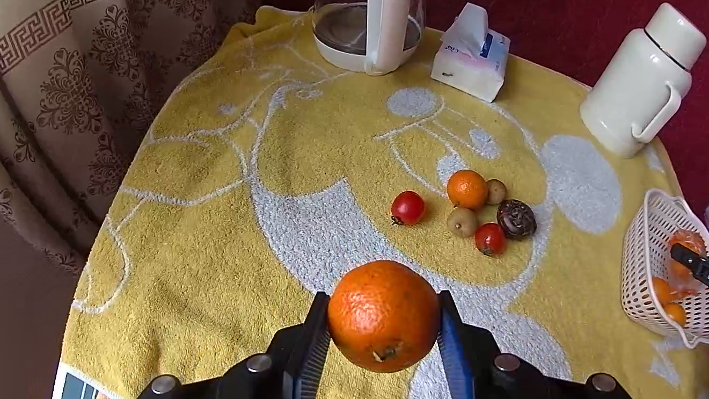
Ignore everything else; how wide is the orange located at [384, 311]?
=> Something like 1.4 inches.
